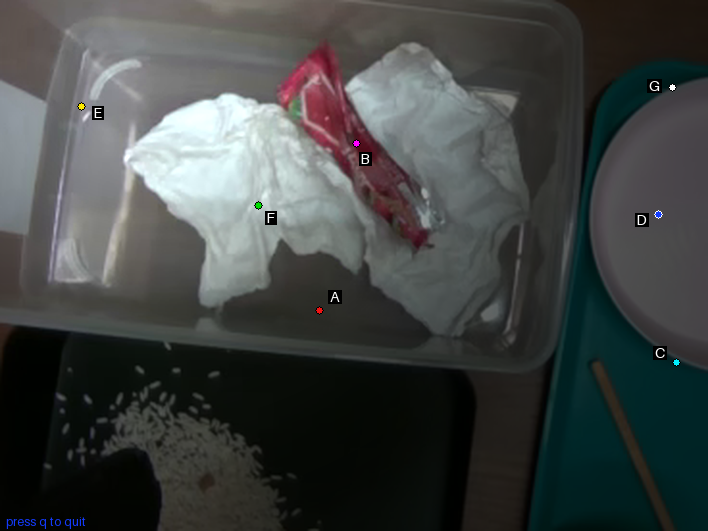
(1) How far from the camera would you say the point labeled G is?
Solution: about 38.4cm
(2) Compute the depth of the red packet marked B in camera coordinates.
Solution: about 36.8cm
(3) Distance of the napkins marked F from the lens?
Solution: about 39.3cm
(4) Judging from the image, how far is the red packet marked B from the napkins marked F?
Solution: about 7.2cm
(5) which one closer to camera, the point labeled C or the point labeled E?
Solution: the point labeled C
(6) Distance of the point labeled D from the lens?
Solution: about 37.8cm
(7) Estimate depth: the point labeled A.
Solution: about 40.6cm
